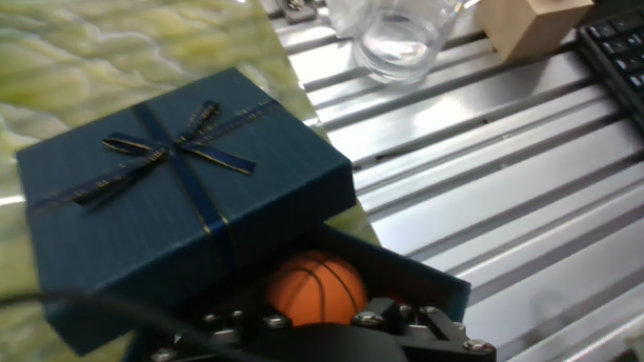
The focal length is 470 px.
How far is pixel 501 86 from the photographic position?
15.95 inches

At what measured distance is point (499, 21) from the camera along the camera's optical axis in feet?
1.326

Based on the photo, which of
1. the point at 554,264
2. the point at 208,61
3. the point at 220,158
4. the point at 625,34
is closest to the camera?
the point at 220,158

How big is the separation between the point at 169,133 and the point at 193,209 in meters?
0.071

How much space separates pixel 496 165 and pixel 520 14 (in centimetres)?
12.4

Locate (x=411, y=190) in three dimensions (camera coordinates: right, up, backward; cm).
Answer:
(6.7, -0.7, -35.4)

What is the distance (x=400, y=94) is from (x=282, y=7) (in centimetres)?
12.3

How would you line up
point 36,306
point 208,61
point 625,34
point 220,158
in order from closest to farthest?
point 220,158 → point 36,306 → point 208,61 → point 625,34

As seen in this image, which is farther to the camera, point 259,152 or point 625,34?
point 625,34

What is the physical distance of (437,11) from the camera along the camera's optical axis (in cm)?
37.0

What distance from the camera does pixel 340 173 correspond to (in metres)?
0.247

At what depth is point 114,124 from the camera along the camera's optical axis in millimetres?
299

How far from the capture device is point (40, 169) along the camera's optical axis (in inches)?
10.83

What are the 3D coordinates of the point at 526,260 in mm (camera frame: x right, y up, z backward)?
(147, -57, -341)

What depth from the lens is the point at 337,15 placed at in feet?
1.303

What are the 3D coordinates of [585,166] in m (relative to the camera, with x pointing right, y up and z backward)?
(0.213, 0.011, -0.381)

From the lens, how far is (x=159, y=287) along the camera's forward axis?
0.221 meters

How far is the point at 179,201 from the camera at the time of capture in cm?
24.1

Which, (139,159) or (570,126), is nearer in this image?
(139,159)

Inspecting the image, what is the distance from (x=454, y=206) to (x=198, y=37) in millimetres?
243

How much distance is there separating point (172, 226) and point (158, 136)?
3.03 inches

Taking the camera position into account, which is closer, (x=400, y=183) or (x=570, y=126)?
(x=400, y=183)

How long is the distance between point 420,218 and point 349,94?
0.115 m
